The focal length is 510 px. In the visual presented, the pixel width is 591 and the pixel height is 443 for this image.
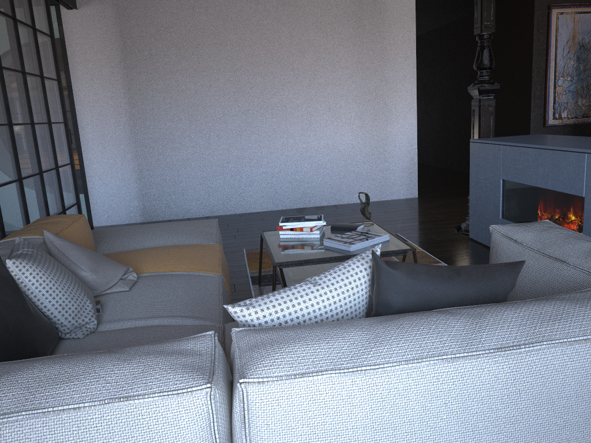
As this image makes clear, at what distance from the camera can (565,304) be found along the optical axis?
1.21 metres

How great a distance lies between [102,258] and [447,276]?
159 cm

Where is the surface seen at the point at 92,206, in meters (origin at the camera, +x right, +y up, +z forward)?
(-2.35, 0.21, 5.90)

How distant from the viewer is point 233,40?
18.9 ft

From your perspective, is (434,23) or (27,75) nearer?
(27,75)

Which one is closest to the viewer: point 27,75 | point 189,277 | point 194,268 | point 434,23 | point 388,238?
point 189,277

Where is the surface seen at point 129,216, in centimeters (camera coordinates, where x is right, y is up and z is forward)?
(-194, 10, 599)

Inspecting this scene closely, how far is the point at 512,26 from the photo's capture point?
6.69 metres

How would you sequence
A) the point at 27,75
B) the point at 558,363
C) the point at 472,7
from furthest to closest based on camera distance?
the point at 472,7 > the point at 27,75 > the point at 558,363

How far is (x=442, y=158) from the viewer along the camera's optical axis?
9.18 m

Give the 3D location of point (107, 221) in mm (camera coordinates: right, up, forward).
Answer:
(-2189, 35, 5963)

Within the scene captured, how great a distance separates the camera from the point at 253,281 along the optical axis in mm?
3597

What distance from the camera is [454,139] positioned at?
8.63m

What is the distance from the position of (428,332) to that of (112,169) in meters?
5.36

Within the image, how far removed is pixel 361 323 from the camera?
120cm

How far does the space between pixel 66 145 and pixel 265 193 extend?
230 cm

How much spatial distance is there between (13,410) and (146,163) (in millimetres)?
5179

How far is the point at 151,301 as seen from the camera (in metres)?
2.12

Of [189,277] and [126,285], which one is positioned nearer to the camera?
[126,285]

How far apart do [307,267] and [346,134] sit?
331 centimetres

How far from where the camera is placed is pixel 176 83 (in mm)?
5765

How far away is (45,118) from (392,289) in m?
3.83

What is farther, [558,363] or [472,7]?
[472,7]
